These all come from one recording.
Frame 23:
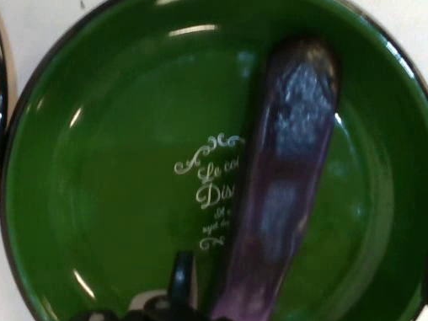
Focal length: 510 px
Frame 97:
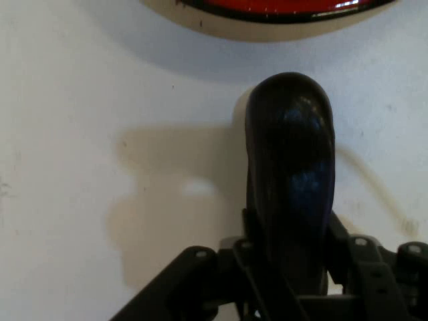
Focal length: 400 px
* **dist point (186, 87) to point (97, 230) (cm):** 9.9
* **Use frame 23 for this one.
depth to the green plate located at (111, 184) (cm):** 28.0
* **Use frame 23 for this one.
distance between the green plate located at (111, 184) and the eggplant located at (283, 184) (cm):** 9.5
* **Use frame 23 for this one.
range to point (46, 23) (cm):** 28.0
